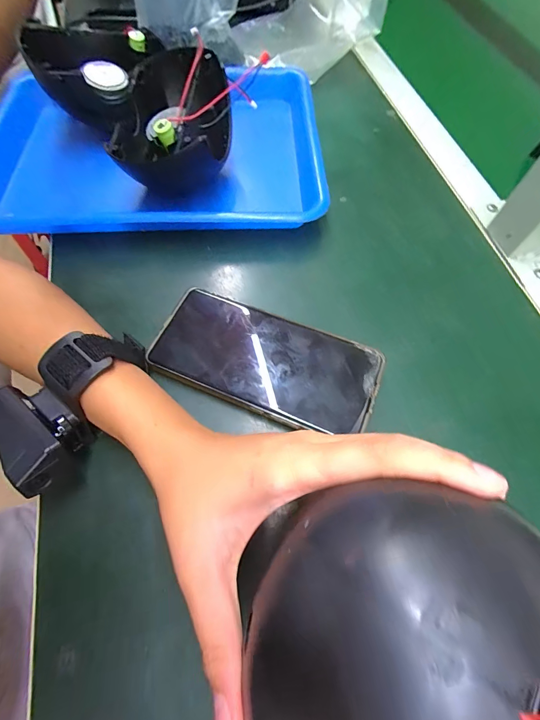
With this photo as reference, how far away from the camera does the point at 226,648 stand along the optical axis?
11.8 cm

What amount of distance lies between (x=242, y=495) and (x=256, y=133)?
368 millimetres

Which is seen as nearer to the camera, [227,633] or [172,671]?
[227,633]

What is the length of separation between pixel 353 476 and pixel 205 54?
34.9cm

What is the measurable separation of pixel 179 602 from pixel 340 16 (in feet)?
2.202

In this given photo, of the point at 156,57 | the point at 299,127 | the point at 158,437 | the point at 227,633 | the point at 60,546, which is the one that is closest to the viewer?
the point at 227,633

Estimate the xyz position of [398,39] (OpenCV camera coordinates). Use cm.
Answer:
(29.2, -72.8, 75.7)

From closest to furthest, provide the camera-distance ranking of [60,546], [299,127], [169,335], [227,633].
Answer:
[227,633]
[60,546]
[169,335]
[299,127]

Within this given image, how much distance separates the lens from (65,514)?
204 millimetres

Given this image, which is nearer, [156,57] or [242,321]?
[242,321]

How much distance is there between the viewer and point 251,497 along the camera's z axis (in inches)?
5.64

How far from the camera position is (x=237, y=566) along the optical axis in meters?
0.137

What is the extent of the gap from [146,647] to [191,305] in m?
0.217

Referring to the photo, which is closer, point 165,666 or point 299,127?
point 165,666

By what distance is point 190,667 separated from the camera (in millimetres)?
173

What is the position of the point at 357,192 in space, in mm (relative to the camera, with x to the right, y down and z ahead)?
(89, -172, 341)

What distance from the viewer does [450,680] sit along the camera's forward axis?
76 millimetres

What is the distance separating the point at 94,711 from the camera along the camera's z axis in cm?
16.9

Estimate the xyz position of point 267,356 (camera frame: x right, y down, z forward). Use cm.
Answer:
(-0.2, -0.2, 24.3)

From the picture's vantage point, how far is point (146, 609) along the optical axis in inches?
7.32

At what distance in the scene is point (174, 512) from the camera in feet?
0.477

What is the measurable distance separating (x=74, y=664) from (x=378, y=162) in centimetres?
48.3

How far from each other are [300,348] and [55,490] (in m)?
0.184
